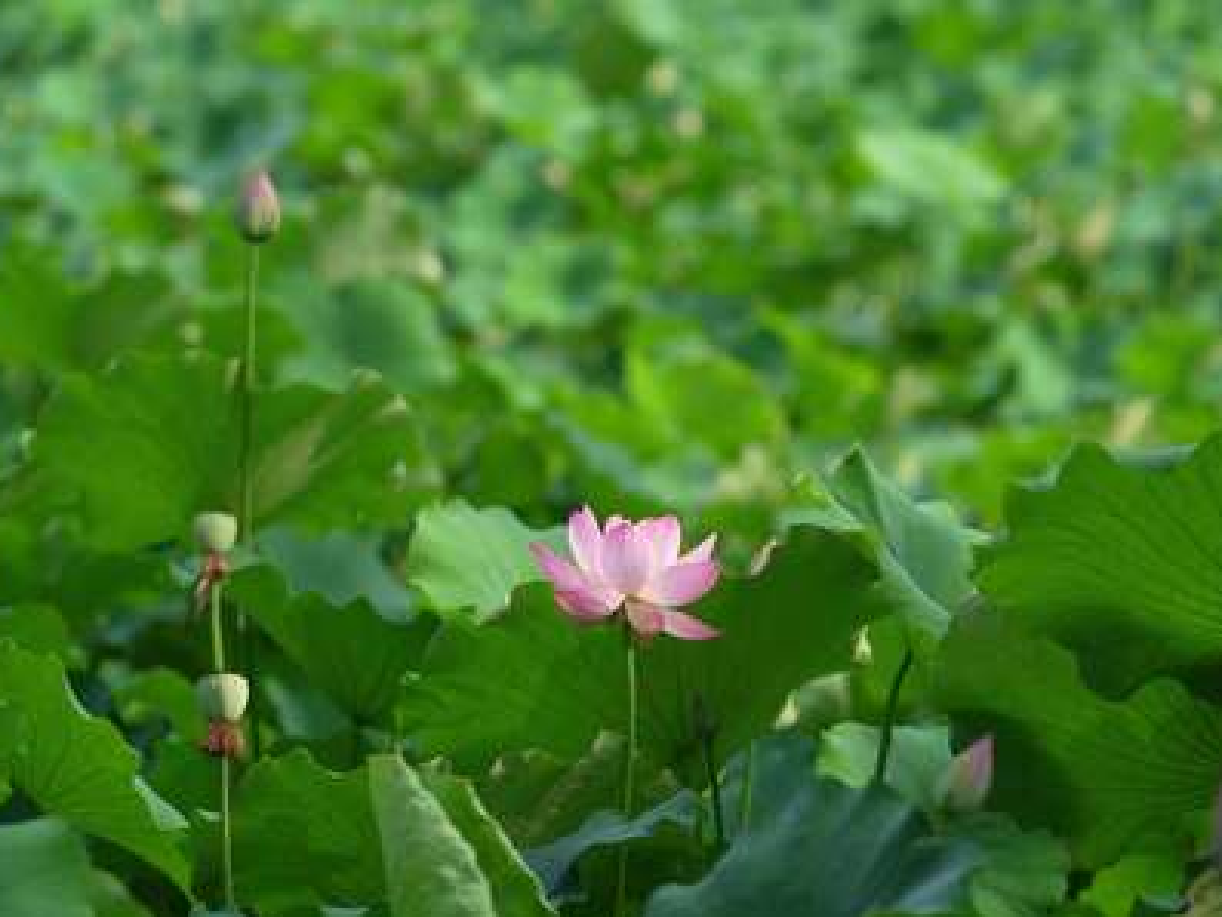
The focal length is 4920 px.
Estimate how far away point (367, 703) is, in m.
5.43
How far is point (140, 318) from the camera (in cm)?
712.3
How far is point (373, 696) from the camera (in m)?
5.42
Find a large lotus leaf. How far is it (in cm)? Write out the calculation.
Location: (678, 678)
Opposite edges: (407, 721), (863, 610)
Size in pixels = √((863 − 407)² + (721 − 610)²) = 469 px
Actual size ≈ 46.4 cm
Distance = focal length × actual size / size in pixels = 4920 × 46.4 / 469 = 486.8 cm
